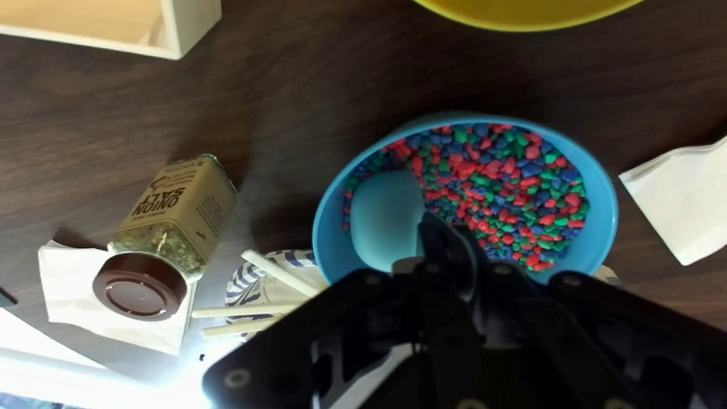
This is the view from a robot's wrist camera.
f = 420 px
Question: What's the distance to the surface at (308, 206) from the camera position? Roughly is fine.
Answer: It's roughly 324 millimeters from the lens.

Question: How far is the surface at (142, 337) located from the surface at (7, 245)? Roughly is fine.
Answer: That's roughly 149 millimeters.

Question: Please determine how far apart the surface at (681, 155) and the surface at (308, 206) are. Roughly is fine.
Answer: Around 258 millimeters, point to point.

